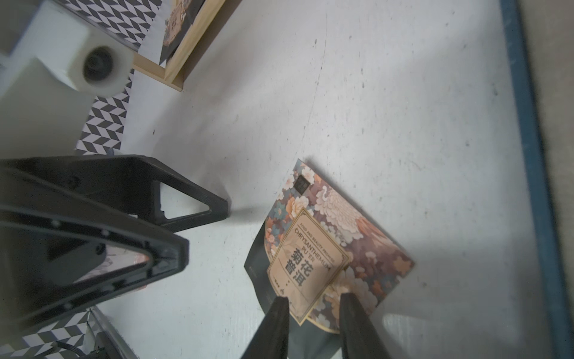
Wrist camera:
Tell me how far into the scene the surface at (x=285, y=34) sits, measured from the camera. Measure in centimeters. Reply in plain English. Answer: In camera coordinates, the surface at (x=285, y=34) has a depth of 15.0 cm.
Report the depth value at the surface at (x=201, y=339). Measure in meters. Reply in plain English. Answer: The surface at (x=201, y=339) is at a depth of 0.159 m.
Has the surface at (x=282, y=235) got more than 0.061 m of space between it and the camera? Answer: yes
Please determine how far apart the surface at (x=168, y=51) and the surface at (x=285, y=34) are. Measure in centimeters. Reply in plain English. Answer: Between the surface at (x=168, y=51) and the surface at (x=285, y=34), the distance is 24.0 cm.
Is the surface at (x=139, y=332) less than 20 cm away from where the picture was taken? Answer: no
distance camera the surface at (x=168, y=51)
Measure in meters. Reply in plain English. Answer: From the viewpoint of this photo, the surface at (x=168, y=51) is 0.288 m away.
